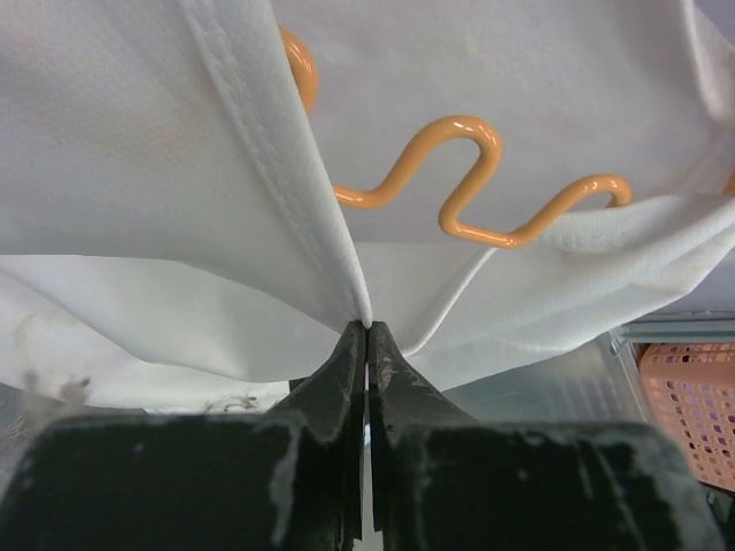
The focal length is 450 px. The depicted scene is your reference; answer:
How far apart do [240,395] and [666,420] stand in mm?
693

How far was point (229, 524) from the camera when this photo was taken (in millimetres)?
29

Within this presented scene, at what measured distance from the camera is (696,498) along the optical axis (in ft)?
0.10

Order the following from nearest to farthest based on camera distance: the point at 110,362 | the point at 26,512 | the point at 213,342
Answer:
the point at 26,512 → the point at 213,342 → the point at 110,362

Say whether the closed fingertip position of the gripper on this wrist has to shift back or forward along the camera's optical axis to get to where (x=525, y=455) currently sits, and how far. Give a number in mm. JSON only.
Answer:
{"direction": "back", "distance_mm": 117}

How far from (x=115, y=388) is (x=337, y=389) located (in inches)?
10.40

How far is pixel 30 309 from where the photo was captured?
0.26m

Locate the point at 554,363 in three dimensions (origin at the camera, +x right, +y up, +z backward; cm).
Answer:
(24.1, -11.9, -60.0)

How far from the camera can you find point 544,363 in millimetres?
587

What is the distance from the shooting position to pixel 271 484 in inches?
1.22

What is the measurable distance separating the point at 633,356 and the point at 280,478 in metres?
0.82

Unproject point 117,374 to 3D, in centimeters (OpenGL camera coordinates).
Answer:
(-16.9, -6.6, -29.2)

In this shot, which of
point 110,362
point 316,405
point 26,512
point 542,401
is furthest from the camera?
point 542,401

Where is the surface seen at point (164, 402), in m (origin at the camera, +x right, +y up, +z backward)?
(-0.148, -0.090, -0.314)

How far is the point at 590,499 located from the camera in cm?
3.1

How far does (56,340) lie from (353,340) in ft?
0.80

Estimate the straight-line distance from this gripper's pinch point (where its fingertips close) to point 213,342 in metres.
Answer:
0.15

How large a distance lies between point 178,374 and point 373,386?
26.3 cm

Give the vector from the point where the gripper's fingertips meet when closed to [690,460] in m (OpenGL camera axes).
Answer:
(0.508, -0.279, -0.560)

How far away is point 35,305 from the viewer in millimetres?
258

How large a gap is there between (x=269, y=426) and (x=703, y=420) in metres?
0.83

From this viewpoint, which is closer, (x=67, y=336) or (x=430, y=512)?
(x=430, y=512)

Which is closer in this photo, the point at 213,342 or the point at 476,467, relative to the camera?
the point at 476,467

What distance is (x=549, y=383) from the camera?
586 mm

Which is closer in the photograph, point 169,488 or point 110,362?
point 169,488

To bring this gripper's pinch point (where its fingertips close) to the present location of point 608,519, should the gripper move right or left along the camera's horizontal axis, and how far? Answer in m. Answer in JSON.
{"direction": "right", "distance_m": 0.018}

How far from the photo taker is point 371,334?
0.426ft
